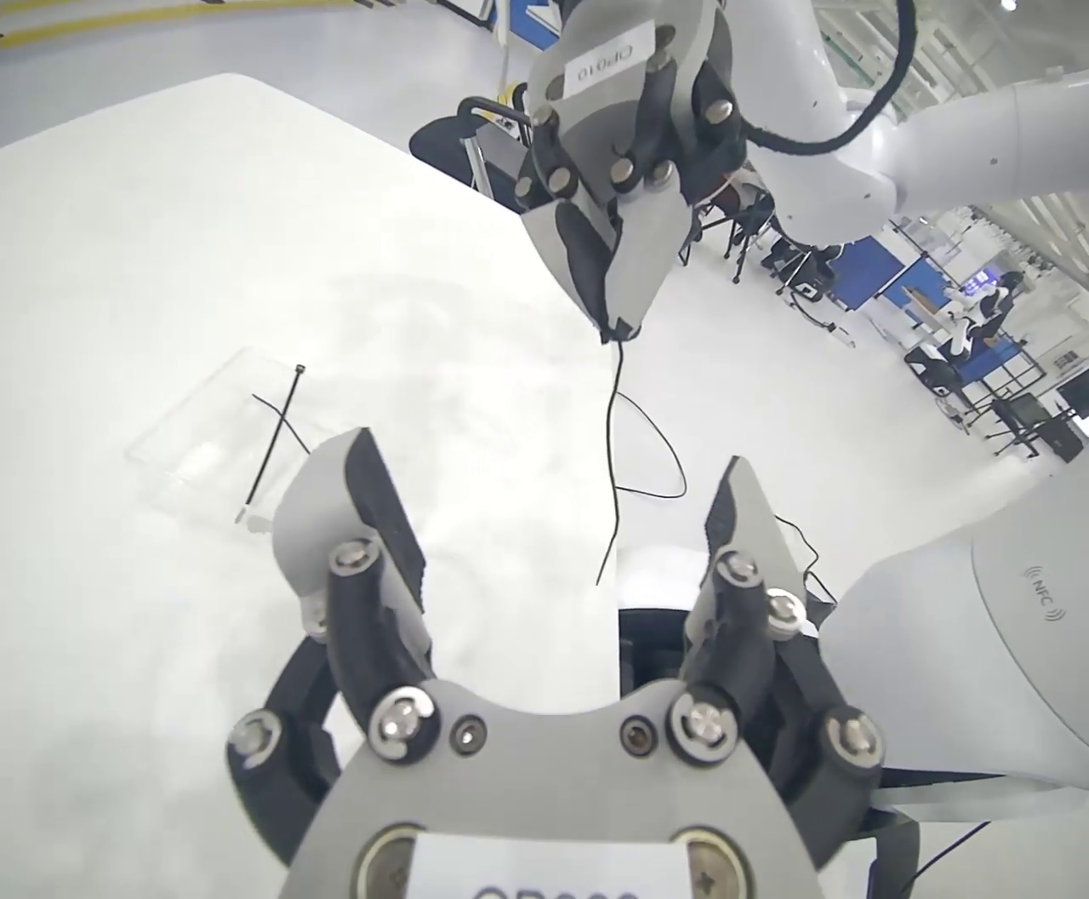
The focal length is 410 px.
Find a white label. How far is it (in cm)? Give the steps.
Pixel: (609, 65)
Edge pixels: (564, 80), (654, 37)
Size in pixels = √((654 - 564)² + (80 - 37)²) = 100 px
Physical size ≈ 3.2 cm
Distance = focal length × physical size / size in pixels = 410 × 3.2 / 100 = 13.1 cm
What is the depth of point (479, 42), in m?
3.45
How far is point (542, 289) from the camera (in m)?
0.52
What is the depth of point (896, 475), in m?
2.36
